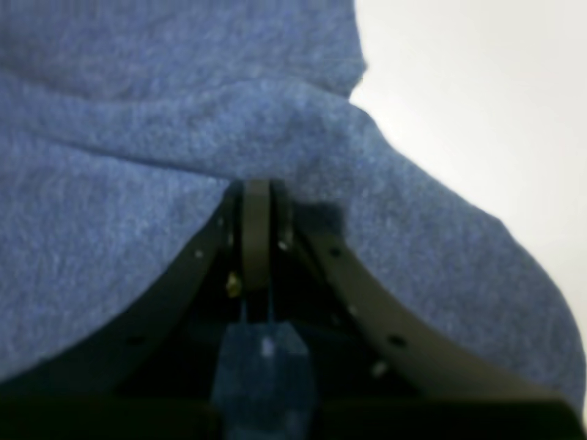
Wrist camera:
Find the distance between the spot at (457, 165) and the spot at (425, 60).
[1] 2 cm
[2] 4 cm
2
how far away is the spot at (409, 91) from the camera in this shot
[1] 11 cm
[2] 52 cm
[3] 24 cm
1
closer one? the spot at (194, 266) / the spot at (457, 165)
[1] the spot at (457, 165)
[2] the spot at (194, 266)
2
